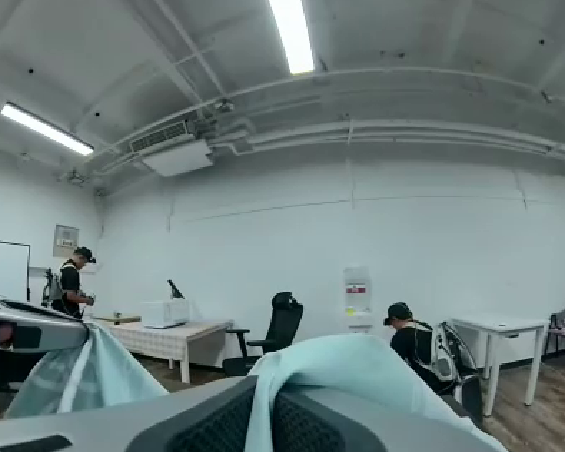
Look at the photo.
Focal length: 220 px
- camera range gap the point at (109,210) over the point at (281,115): 0.8 m
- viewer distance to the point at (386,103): 2.5 m
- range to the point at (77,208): 3.0 m
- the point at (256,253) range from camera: 2.6 m
